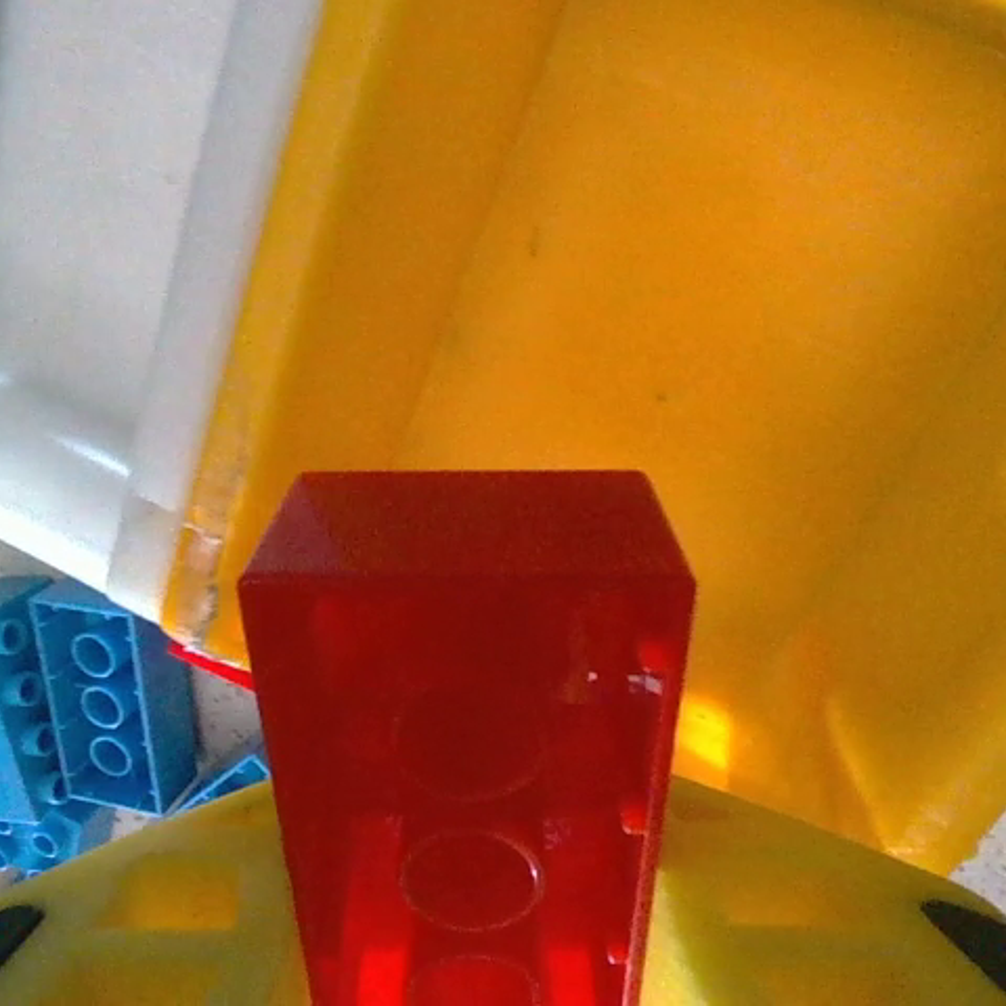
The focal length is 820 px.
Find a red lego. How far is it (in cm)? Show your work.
Position in the image: (468, 638)
Edges: (267, 738), (671, 738)
Size in pixels = 671 - 267 = 404 px
Real size ≈ 3.1 cm
Depth = focal length × real size / size in pixels = 820 × 3.1 / 404 = 6.3 cm
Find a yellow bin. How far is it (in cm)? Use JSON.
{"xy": [780, 256], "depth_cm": 16.0}
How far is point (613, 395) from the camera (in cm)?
17.8
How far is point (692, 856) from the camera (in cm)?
7.1
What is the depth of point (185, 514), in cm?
12.3
